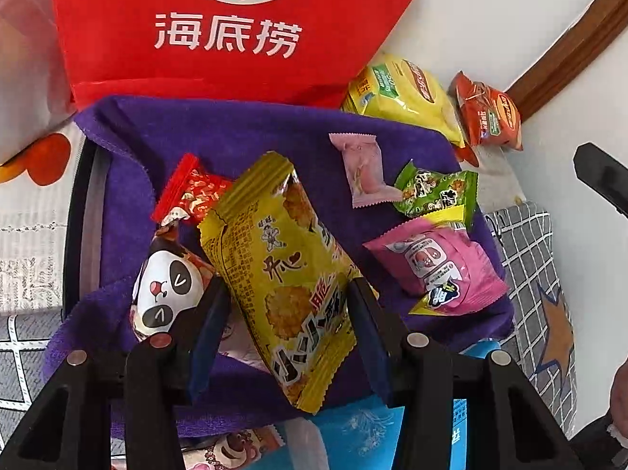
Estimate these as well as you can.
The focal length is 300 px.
(1) Tell me if the yellow cracker packet at pixel (286, 273) is wider than 1 inch. Return a boolean.
Solution: true
(2) Next: the yellow cracker packet at pixel (286, 273) or the purple cloth, which is closer to the camera?
Solution: the yellow cracker packet
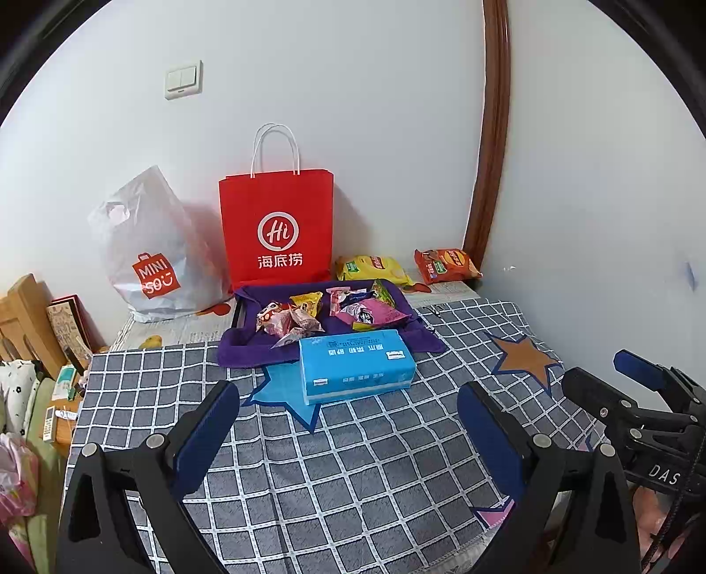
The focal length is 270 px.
(3) Tell me if the blue tissue pack is wider than 9 inches. Return a boolean.
Solution: false
(4) Next: the blue tissue pack or the red paper bag at pixel (278, 216), which is closer to the camera?
Solution: the blue tissue pack
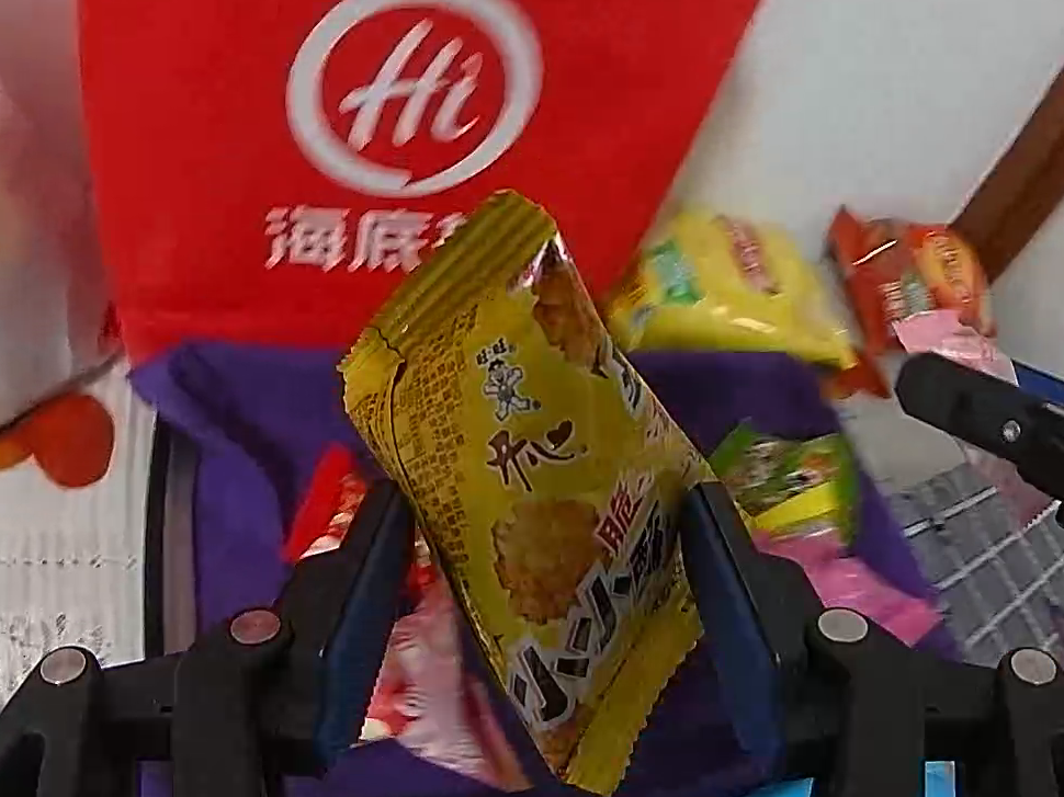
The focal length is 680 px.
(5) Tell me if the yellow rice-cracker packet at pixel (543, 471) is wider than 3.4 inches. Return a boolean.
Solution: false
